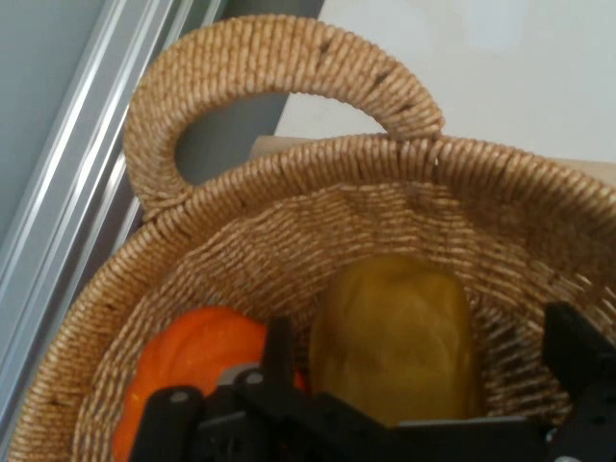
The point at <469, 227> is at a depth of 21 cm.
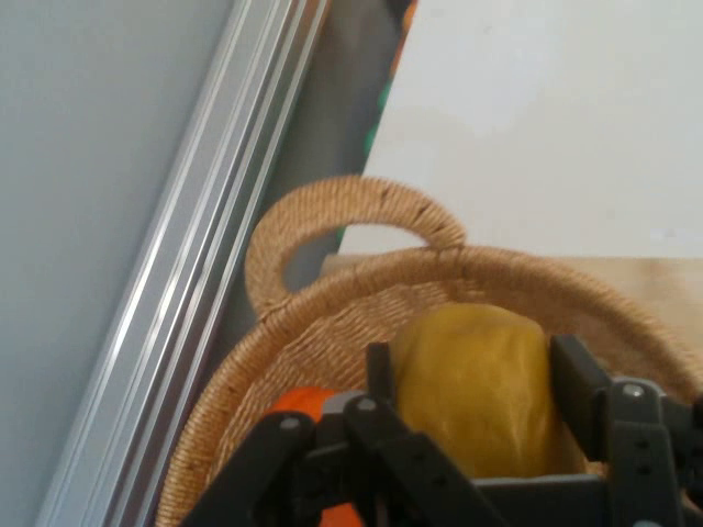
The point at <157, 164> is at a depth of 58 cm.
